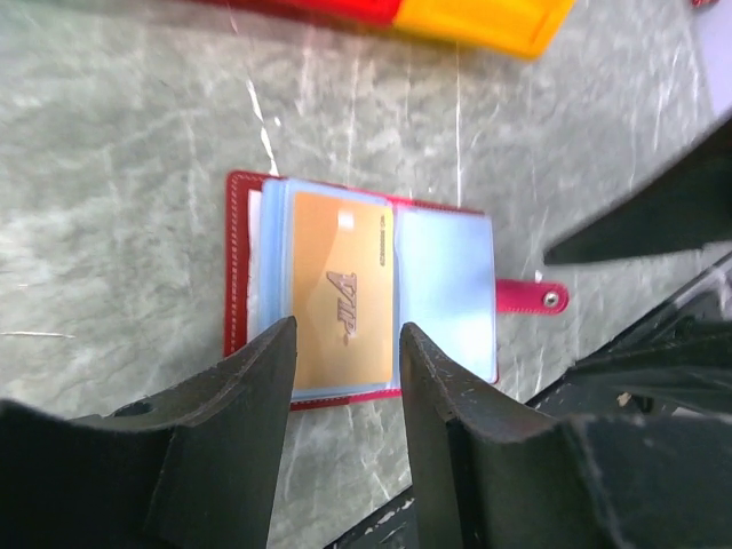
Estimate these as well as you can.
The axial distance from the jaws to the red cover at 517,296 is 0.087 m.
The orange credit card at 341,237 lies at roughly 0.207 m from the camera.
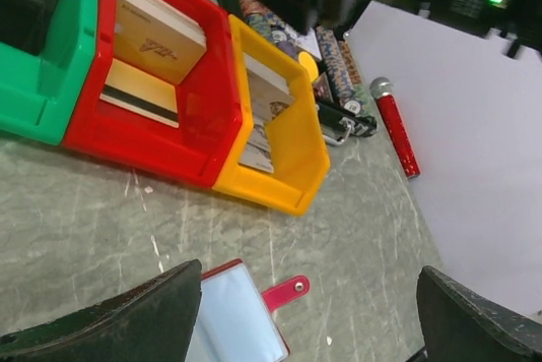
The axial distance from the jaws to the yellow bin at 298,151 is 0.282 m.
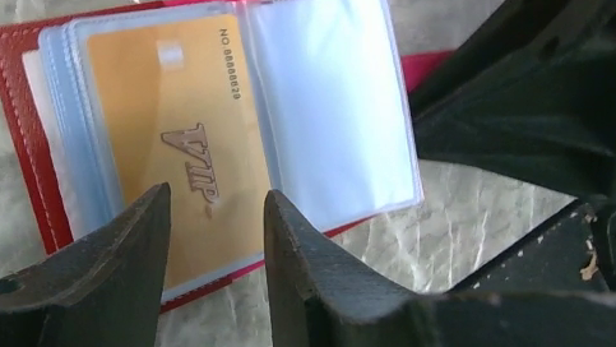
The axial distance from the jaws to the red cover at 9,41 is 0.036 m.
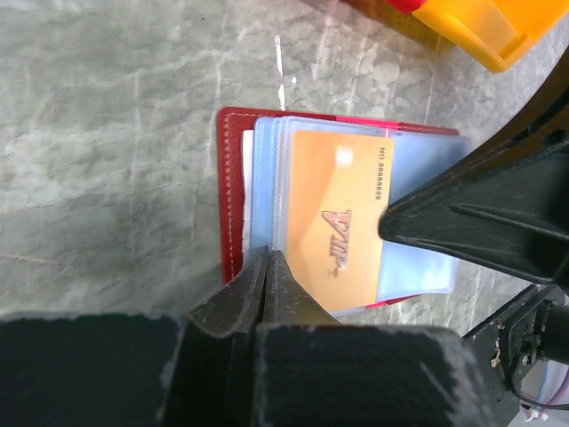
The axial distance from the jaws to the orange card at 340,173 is 0.036 m.
